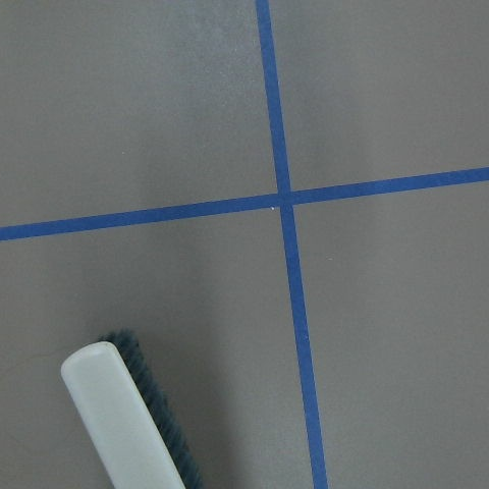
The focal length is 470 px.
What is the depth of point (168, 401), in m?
0.341
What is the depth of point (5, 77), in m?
0.352
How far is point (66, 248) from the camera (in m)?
0.346
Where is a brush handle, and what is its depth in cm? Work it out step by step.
Position in the image: (116, 418)
Edges: (91, 438), (148, 411)
Apparent size = √((148 - 91)² + (438 - 411)²) = 63 px
Actual size ≈ 3.8 cm
Depth = focal length × actual size / apparent size = 470 × 3.8 / 63 = 28.3 cm
